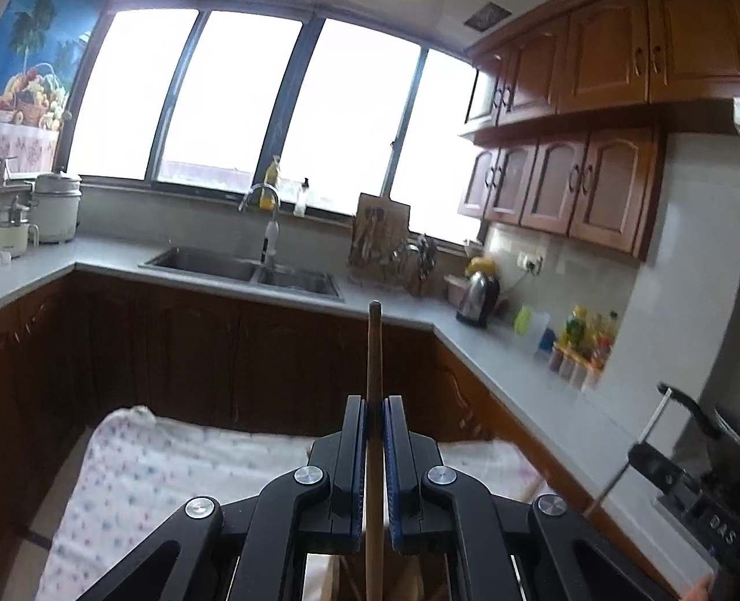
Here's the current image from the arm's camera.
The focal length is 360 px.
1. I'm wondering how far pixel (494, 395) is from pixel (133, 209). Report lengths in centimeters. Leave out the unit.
181.6
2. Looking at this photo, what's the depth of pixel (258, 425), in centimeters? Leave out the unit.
131.3
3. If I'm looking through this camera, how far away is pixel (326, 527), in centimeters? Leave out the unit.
6.5
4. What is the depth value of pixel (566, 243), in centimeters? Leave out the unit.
140.9
